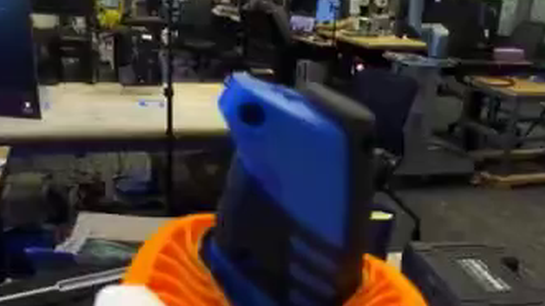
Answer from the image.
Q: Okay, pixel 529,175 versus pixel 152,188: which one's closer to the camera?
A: pixel 152,188
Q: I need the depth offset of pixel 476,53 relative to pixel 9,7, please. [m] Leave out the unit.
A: 3.13
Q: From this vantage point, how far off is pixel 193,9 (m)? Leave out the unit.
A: 4.53
